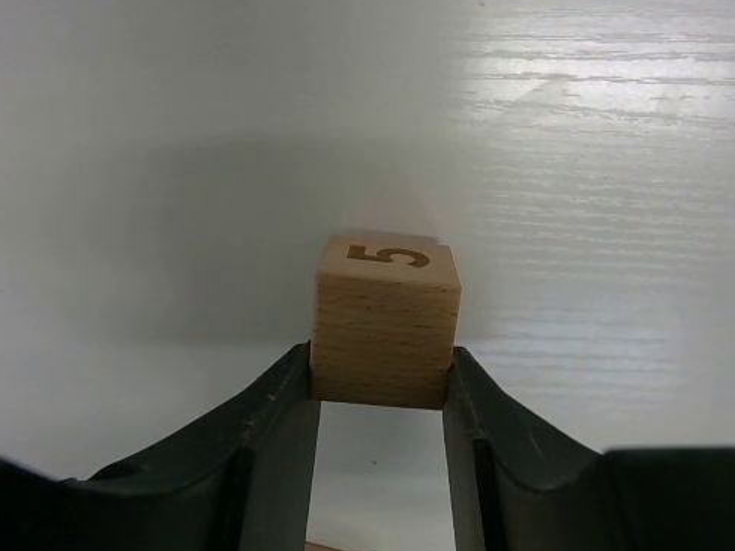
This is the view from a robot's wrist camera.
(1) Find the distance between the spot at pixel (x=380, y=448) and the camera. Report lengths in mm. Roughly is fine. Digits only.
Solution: 173
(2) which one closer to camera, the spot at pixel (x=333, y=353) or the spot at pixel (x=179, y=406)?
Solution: spot at pixel (x=333, y=353)
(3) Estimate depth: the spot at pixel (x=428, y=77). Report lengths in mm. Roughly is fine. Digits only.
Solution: 136
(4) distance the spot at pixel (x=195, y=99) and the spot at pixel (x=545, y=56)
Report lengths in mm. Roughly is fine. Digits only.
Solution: 82
